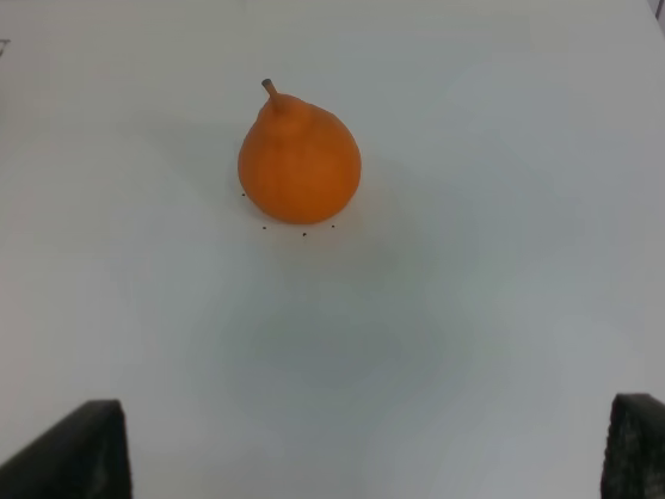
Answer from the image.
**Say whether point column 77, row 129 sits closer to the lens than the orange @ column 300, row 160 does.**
No

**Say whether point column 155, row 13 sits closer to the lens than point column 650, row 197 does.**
No

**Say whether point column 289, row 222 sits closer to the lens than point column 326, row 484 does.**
No

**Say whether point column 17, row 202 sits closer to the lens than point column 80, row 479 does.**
No

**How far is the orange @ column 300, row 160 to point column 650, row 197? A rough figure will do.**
Somewhere around 9 inches.

